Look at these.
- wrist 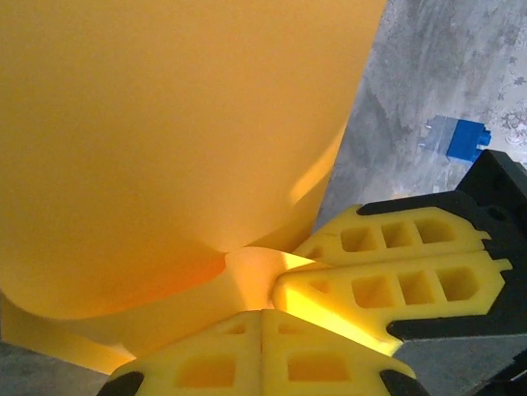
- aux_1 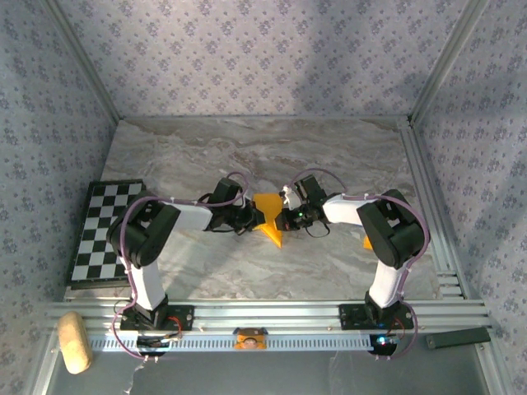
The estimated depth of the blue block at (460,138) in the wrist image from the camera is 31.1 centimeters.
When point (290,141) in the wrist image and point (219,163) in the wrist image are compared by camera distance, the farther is point (290,141) in the wrist image.
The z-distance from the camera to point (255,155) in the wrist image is 9.6 centimeters.
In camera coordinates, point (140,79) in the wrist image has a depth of 6.2 centimeters.
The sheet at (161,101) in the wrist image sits 6.7 centimeters from the camera.
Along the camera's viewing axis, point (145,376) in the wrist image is 6.2 centimeters out.
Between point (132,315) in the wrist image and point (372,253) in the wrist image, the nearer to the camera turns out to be point (132,315) in the wrist image.
